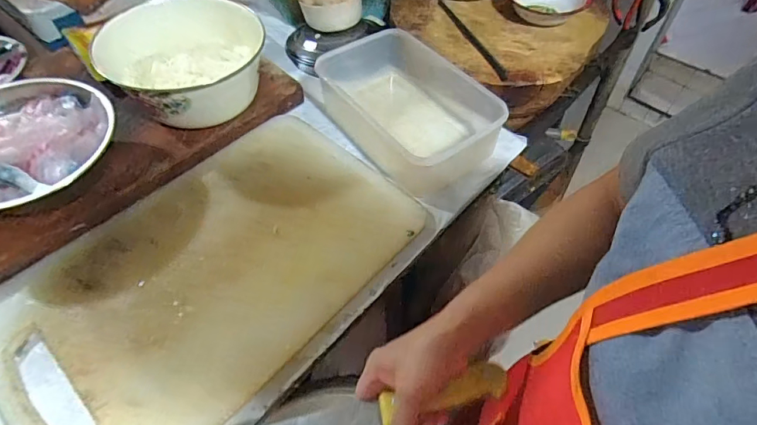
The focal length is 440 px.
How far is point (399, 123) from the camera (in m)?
0.59
